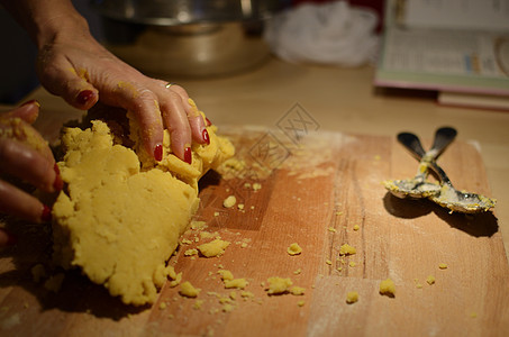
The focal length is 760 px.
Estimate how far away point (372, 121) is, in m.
1.036
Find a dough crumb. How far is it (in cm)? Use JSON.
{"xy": [214, 248], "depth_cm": 73.5}
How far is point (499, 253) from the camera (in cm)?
74.0
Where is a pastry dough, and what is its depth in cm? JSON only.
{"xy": [125, 208], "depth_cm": 70.9}
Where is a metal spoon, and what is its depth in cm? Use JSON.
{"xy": [448, 189], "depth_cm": 80.4}
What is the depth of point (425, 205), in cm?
80.5
